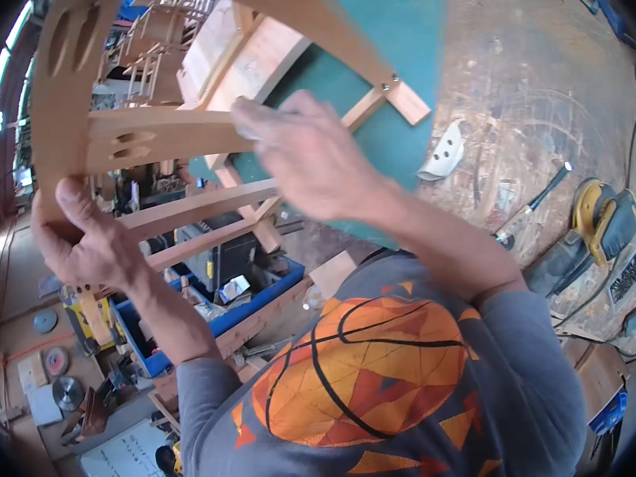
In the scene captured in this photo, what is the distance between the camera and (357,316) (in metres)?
0.305

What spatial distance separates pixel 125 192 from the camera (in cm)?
157.1

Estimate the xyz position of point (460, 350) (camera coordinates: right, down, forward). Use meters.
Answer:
(0.114, 0.090, 0.157)

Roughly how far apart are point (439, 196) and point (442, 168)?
0.069m

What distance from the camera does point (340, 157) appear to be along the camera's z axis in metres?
0.182

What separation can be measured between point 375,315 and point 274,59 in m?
0.450

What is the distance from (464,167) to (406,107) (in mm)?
148

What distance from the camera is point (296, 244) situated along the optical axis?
1682 millimetres

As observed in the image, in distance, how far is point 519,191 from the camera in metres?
0.317

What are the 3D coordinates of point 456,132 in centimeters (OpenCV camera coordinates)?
(23.8, -18.1, 34.4)

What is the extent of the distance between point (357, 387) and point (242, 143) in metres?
0.233

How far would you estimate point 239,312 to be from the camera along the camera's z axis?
1.151 meters

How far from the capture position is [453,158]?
347 mm

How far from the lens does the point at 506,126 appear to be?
300 mm

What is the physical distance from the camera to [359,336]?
0.854 feet

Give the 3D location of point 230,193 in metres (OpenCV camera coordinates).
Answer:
(-0.131, -0.067, 0.348)
